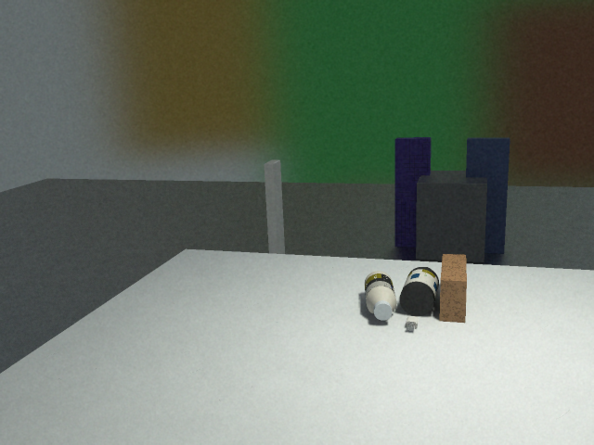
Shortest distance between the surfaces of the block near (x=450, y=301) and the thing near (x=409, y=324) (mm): 38 millimetres
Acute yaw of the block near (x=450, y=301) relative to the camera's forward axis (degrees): 15°
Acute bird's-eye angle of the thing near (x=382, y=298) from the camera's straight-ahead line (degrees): 5°
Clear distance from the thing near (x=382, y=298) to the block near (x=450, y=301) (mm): 72 millimetres
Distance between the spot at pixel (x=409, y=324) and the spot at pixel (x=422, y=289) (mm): 71 millimetres
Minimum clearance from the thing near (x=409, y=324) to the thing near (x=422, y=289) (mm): 27 millimetres
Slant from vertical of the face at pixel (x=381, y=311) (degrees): 0°
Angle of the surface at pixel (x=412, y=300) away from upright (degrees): 0°
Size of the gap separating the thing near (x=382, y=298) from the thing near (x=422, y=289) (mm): 5 millimetres
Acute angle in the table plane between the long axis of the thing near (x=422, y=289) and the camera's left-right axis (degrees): 72°
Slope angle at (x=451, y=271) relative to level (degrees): 0°
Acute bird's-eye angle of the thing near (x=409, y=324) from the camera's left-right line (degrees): 72°
